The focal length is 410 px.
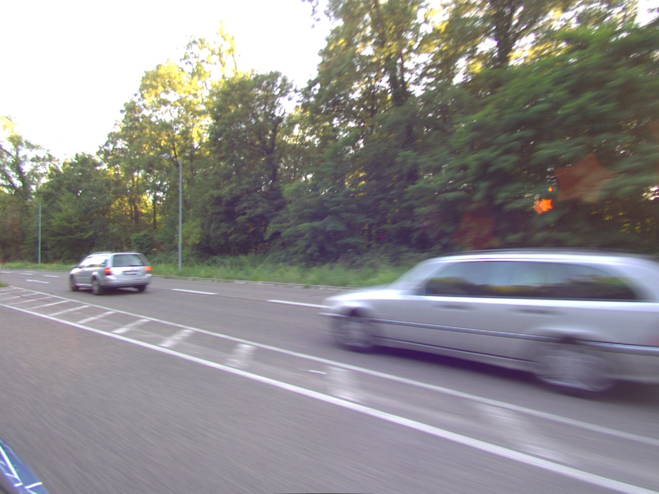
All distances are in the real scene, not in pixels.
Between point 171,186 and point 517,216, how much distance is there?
30.4m

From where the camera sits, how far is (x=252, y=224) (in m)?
29.5

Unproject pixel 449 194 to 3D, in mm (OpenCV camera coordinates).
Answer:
(4831, -2056, 16503)

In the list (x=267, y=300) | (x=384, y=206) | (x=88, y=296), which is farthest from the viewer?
(x=384, y=206)

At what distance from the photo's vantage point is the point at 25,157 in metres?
56.6

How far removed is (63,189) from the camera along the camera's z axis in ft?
164

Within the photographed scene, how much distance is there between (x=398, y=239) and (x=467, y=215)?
4806 mm

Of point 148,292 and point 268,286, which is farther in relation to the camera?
point 268,286

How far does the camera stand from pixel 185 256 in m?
32.2

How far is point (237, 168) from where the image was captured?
98.4 ft

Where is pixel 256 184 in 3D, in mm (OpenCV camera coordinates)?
(-5243, -4392, 29673)

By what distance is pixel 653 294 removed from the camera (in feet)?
11.9

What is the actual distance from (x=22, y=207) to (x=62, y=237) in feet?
58.0

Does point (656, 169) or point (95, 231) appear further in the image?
point (95, 231)

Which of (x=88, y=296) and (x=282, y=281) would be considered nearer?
(x=88, y=296)

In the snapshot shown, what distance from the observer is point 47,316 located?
31.2 feet

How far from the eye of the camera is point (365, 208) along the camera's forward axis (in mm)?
23534

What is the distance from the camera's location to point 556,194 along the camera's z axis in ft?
47.9

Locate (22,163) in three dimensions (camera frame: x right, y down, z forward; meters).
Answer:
(-42.20, -11.21, 56.04)

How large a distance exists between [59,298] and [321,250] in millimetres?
14464

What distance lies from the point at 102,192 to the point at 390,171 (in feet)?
141

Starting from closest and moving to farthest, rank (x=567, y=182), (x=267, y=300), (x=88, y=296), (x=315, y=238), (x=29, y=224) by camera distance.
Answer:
1. (x=267, y=300)
2. (x=88, y=296)
3. (x=567, y=182)
4. (x=315, y=238)
5. (x=29, y=224)

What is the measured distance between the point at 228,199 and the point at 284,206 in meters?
4.08
